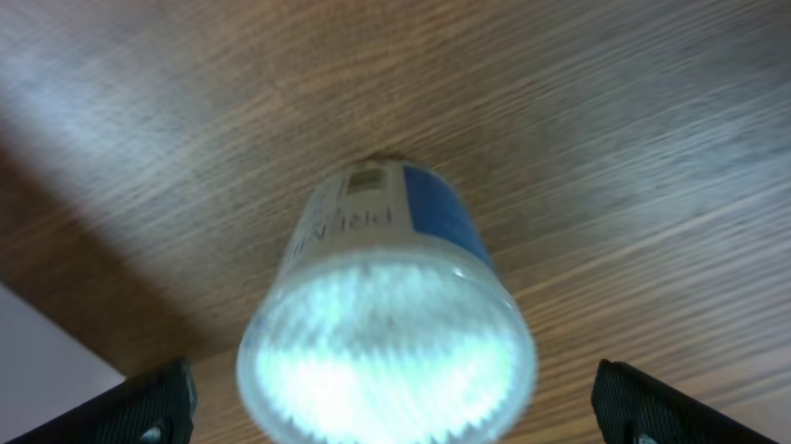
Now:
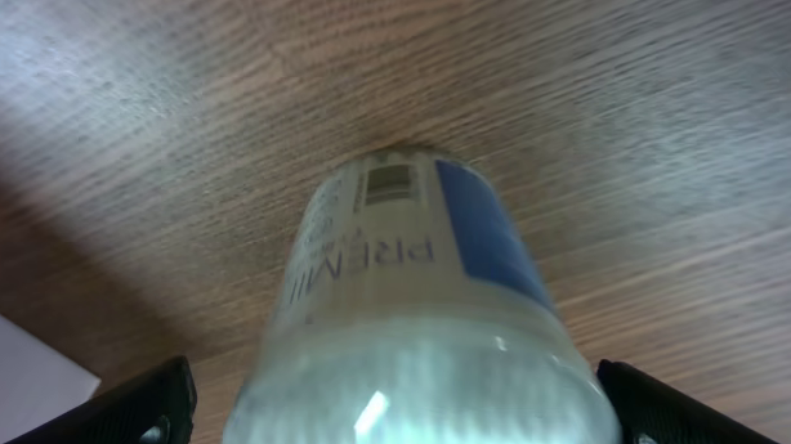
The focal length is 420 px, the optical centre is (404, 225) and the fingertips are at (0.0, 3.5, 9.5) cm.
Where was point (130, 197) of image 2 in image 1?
[160, 207]
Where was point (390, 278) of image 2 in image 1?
[359, 234]
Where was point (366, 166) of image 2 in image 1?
[349, 172]
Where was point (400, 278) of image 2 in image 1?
[365, 234]
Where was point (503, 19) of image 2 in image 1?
[447, 56]
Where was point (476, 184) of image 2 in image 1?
[436, 183]
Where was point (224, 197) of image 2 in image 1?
[236, 204]
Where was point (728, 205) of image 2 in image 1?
[654, 196]
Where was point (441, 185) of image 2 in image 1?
[404, 180]
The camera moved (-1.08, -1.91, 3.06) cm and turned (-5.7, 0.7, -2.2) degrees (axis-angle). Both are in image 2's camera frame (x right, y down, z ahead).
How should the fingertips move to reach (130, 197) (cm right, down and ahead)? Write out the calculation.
Same point in image 1: (160, 207)
Lens distortion: small
Without the rotation = (160, 207) rotated by (5.7, -0.7, 2.2) degrees = (152, 155)
Parallax in y = 155 − 197 = -42 px
Pixels from centre = 155 − 225 = -70 px
Depth = (focal length × move down − pixels from centre × move ahead) ÷ parallax = (420 × (-1.91) − (-70) × 3.06) ÷ (-42) = (-802.2 − (-214.2)) ÷ (-42) = -588 ÷ (-42) = 14.0 cm
Right of the camera = (x − centre x) × depth ÷ focal length = (130 − 404) × 14.0 ÷ 420 = -9.1 cm
Down from the camera = (y − centre y) × depth ÷ focal length = (197 − 225) × 14.0 ÷ 420 = -0.9 cm
From the fingertips = (right, down, depth) − fingertips = (-9.1, -0.9, 14.0) − (0.0, 3.5, 9.5) = (-9.1, -4.4, 4.5) cm
Between the fingers? no
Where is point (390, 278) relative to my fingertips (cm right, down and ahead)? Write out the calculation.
Same point in image 1: (359, 234)
Lens distortion: small
Without the rotation = (359, 234) rotated by (5.7, -0.7, 2.2) degrees = (354, 190)
Parallax in y = 190 − 278 = -88 px
Pixels from centre = 190 − 225 = -35 px
Depth = (focal length × move down − pixels from centre × move ahead) ÷ parallax = (420 × (-1.91) − (-35) × 3.06) ÷ (-88) = (-802.2 − (-107.1)) ÷ (-88) = -695.1 ÷ (-88) = 7.9 cm
Right of the camera = (x − centre x) × depth ÷ focal length = (390 − 404) × 7.9 ÷ 420 = -0.3 cm
Down from the camera = (y − centre y) × depth ÷ focal length = (278 − 225) × 7.9 ÷ 420 = 1.0 cm
From the fingertips = (right, down, depth) − fingertips = (-0.3, 1.0, 7.9) − (0.0, 3.5, 9.5) = (-0.3, -2.5, -1.6) cm
Between the fingers? no
